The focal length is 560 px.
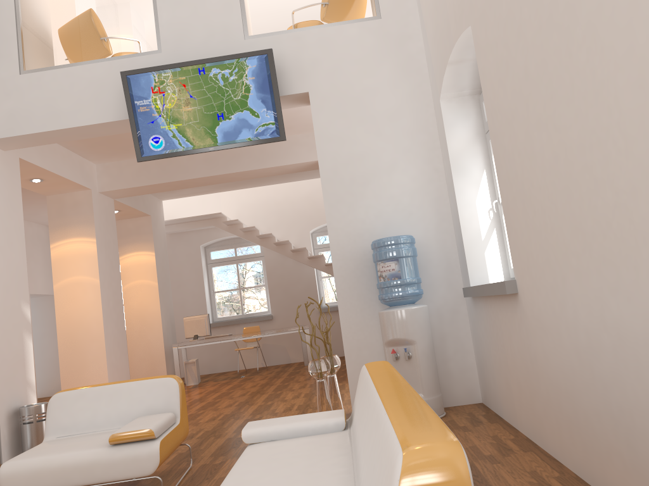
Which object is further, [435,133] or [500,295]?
[435,133]

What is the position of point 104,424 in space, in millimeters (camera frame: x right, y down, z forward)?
(-1484, 1227, 3798)

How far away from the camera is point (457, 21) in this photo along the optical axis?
3.87 m

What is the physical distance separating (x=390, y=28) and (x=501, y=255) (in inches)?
92.8

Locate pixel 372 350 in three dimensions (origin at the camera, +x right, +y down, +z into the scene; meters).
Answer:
(0.43, 0.95, 4.94)

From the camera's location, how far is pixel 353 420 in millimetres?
2765

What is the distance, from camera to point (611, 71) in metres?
1.90

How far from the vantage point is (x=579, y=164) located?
7.39 ft

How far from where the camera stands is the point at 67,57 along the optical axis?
5425 mm

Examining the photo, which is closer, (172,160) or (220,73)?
(220,73)

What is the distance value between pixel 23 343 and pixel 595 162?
544cm

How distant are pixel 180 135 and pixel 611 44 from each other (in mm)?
3998

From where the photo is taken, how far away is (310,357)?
9.35 metres

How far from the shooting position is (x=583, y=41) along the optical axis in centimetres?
207

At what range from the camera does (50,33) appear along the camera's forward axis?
5.46m

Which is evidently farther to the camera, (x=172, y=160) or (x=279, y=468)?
(x=172, y=160)

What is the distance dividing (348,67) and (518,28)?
8.82 feet

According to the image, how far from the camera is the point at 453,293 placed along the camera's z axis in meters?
4.96

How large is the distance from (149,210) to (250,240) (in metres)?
2.03

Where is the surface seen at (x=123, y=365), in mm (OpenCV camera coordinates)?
(-2793, 1708, 7827)

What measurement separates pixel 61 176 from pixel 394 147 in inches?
165

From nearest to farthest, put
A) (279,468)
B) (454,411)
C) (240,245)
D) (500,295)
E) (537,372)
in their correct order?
(279,468) → (537,372) → (500,295) → (454,411) → (240,245)

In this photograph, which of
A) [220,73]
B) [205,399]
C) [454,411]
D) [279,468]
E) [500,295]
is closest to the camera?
[279,468]
